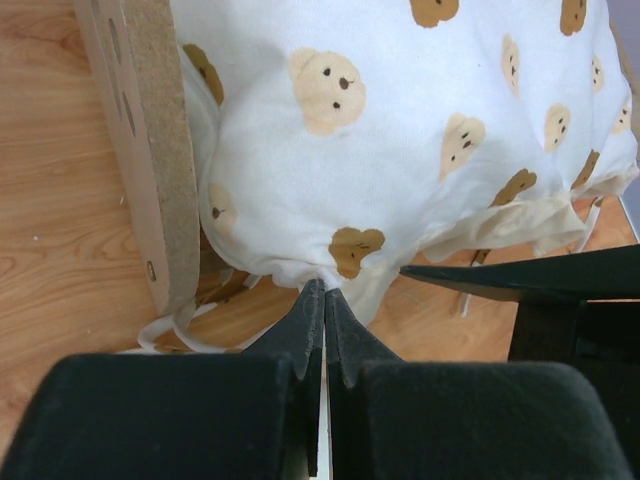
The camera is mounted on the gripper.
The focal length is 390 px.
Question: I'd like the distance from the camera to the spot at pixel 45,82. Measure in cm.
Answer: The camera is 30.8 centimetres from the spot at pixel 45,82.

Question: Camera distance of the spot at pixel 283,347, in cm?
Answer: Looks like 8.5 centimetres.

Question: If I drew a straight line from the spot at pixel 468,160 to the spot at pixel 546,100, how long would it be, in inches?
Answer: It comes to 4.2 inches.

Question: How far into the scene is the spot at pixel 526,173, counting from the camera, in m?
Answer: It's about 0.262 metres away.

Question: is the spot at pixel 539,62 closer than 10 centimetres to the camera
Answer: No.

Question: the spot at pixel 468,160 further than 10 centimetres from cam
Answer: Yes.

